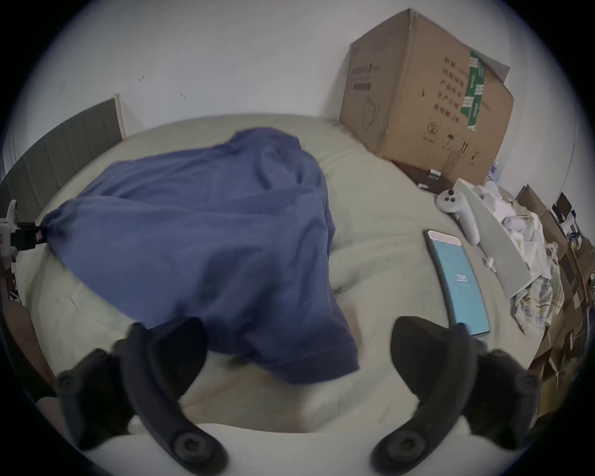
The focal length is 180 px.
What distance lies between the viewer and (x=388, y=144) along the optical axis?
400 millimetres

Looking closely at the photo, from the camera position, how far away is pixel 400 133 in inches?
14.59

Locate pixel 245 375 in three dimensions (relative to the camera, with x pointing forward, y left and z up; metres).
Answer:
(0.091, 0.034, -0.092)

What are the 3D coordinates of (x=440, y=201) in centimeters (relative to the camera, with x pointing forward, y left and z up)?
(27.6, -29.2, 7.5)

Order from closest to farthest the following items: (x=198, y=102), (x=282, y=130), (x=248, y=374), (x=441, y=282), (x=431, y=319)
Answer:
(x=248, y=374) → (x=431, y=319) → (x=441, y=282) → (x=282, y=130) → (x=198, y=102)

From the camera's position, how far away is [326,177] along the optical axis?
0.929ft

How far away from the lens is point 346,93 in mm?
667

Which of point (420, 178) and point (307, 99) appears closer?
point (420, 178)

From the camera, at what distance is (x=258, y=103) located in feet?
2.533

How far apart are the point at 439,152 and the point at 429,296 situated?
1.644ft

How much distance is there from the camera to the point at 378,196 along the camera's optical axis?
0.264 m

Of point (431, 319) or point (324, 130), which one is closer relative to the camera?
point (431, 319)

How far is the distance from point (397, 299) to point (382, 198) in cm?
17.6

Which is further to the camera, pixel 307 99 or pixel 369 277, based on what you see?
pixel 307 99

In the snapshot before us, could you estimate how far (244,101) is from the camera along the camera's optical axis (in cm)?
75.6

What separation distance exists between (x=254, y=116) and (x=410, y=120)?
70.3cm

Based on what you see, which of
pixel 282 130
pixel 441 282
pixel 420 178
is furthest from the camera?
pixel 282 130

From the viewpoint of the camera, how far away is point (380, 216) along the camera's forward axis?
22.6 cm

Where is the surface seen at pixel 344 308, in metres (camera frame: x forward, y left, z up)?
(0.133, -0.039, -0.058)

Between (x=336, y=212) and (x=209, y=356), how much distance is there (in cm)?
20.1

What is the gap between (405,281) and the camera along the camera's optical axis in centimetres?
15.6

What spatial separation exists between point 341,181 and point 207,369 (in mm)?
302

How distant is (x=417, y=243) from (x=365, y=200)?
0.327ft
